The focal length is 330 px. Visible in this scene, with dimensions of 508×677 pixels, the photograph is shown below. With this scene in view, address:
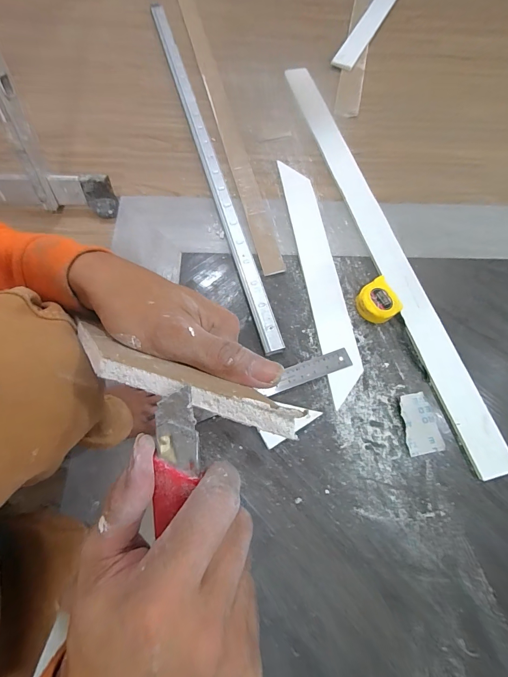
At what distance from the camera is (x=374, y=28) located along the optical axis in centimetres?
99.8

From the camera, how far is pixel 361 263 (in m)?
0.722

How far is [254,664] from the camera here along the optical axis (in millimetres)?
158

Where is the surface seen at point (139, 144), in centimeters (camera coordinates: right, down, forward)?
(-29.9, -51.0, 80.5)

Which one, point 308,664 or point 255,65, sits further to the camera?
point 255,65

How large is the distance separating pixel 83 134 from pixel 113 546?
0.985 m

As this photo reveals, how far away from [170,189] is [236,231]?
21.6 centimetres

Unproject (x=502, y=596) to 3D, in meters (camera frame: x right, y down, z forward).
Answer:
(0.383, 0.394, 0.546)

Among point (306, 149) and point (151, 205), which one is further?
point (306, 149)

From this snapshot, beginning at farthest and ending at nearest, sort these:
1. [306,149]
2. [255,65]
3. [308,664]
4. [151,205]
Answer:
[255,65] > [306,149] > [151,205] > [308,664]

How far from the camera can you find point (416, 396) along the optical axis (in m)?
0.635

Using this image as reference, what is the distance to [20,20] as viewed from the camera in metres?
0.949

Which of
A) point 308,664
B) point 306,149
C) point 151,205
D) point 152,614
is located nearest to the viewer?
point 152,614

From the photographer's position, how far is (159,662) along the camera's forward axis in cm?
13.5

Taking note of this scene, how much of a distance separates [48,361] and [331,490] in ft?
1.728

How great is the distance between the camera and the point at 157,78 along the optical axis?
2.927 ft

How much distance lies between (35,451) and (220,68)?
1.193 m

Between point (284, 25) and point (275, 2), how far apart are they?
117 mm

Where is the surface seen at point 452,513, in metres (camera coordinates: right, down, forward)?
(0.330, 0.286, 0.574)

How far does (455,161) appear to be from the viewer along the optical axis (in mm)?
846

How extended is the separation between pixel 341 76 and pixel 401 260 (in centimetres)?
66.3

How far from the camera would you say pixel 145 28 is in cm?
100.3

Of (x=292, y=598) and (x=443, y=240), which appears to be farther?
(x=443, y=240)
